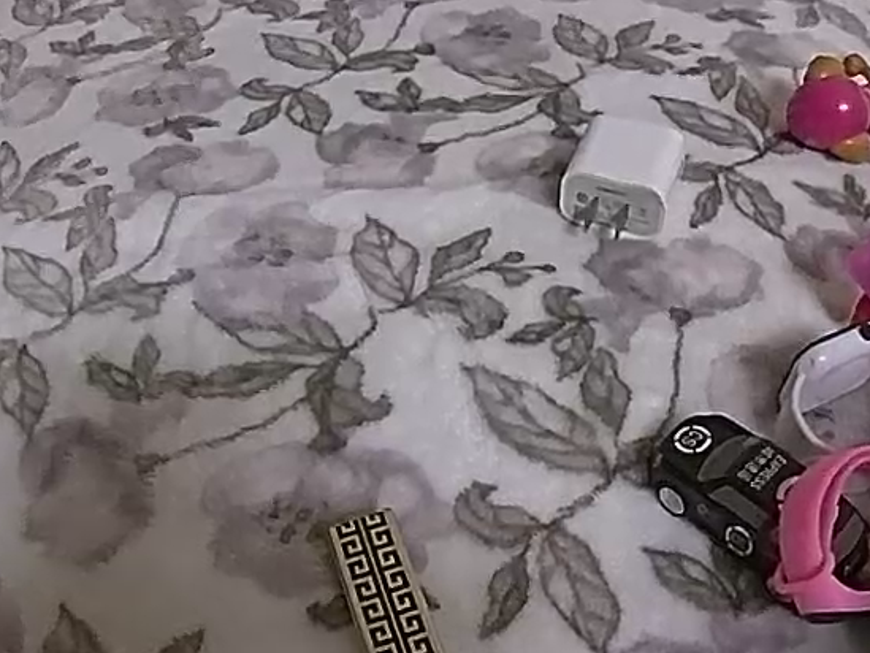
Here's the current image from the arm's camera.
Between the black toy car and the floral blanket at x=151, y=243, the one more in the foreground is the black toy car.
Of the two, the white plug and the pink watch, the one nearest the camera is the pink watch.
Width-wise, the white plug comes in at 41 millimetres.
